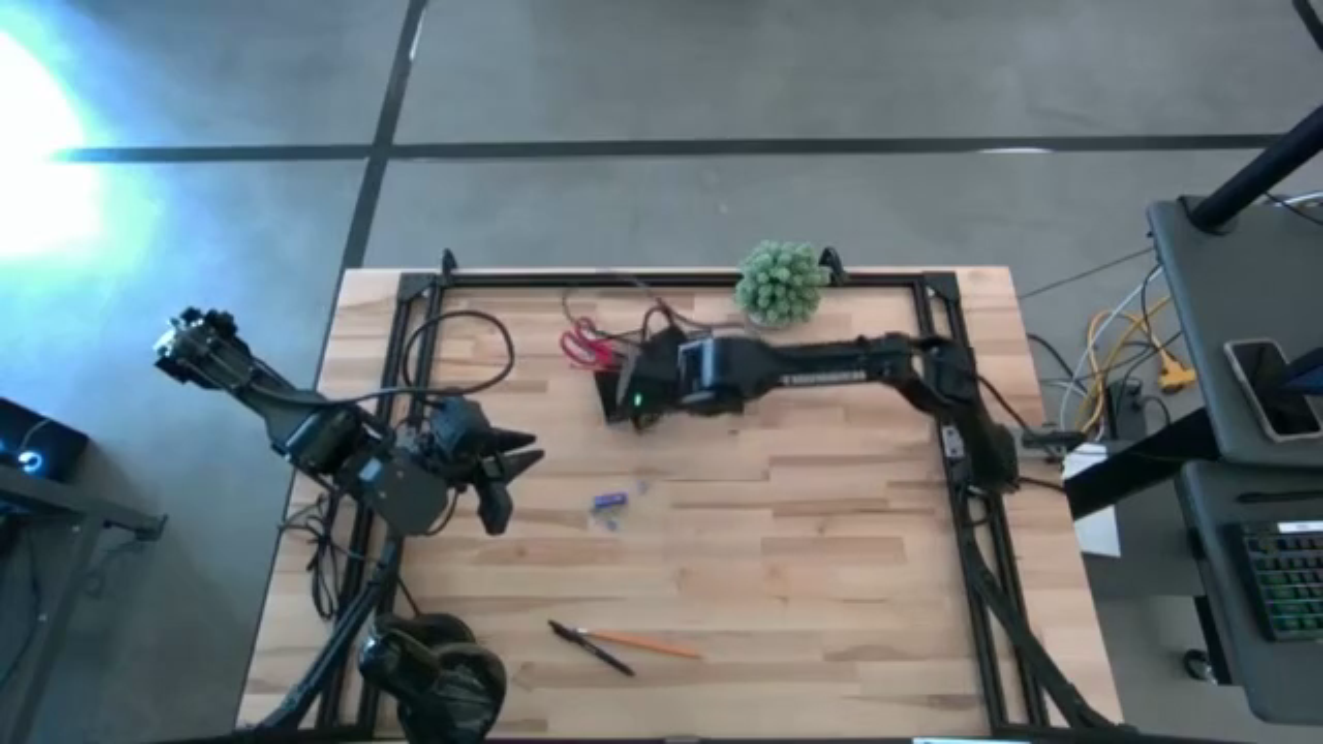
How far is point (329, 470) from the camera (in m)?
0.64
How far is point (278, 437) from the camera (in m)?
0.63
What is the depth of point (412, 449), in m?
0.69
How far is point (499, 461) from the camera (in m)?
0.72
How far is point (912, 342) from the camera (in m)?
0.71
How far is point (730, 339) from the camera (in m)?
0.75
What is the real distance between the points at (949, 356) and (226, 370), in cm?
75.9
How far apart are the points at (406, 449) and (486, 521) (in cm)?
11.4
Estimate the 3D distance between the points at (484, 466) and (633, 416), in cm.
24.2
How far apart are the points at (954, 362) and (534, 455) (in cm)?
48.3
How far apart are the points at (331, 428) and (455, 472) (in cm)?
13.4
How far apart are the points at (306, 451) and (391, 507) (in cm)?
10.3
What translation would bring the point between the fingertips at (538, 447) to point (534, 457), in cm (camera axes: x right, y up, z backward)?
-0.1, -1.0, 1.9
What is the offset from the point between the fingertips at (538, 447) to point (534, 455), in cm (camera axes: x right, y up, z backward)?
-0.1, -0.7, 2.2
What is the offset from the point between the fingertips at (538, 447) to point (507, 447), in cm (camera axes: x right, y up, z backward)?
-3.5, 0.1, 0.9
